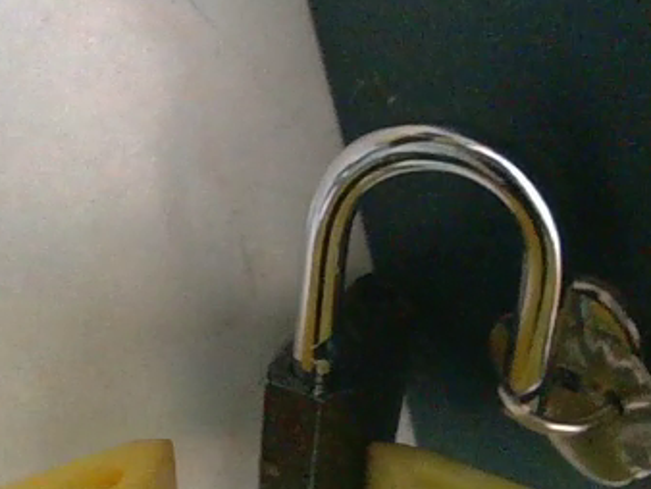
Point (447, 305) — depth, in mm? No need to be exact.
99 mm
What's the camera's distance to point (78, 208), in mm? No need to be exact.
93 mm
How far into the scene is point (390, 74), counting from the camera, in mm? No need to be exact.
95 mm
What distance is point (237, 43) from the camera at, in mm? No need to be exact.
99 mm
